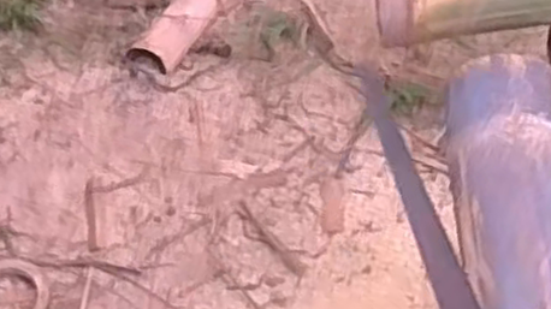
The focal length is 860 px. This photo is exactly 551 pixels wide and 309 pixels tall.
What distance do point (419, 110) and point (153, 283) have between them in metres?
0.369

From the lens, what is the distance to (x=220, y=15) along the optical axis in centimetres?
110.1

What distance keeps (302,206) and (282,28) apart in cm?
27.1

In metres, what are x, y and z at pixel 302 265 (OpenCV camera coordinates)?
(0.027, 0.110, 0.864)

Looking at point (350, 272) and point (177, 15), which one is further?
point (177, 15)

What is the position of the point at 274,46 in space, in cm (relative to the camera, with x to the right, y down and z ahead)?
(-0.1, -13.4, 106.3)

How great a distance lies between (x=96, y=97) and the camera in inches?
40.22

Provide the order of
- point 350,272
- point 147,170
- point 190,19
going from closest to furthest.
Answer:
point 350,272 → point 147,170 → point 190,19

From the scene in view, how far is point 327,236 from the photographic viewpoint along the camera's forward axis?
35.01 inches

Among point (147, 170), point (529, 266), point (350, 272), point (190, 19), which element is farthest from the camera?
point (190, 19)

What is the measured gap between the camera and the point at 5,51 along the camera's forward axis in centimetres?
106.0

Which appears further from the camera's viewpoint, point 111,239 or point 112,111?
point 112,111

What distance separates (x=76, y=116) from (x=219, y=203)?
0.712 feet

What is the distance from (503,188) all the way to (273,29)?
487mm

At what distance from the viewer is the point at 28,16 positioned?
1097 millimetres

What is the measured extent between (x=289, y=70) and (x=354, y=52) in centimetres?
8.7

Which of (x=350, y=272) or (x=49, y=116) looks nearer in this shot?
(x=350, y=272)

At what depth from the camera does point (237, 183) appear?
3.031 ft

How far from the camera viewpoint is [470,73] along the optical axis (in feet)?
2.372

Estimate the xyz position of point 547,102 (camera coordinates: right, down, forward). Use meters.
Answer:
(0.222, -0.042, 0.706)

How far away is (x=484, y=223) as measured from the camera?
0.656 m

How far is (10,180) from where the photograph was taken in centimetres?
93.7

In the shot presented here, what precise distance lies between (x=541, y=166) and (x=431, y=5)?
11.41 inches
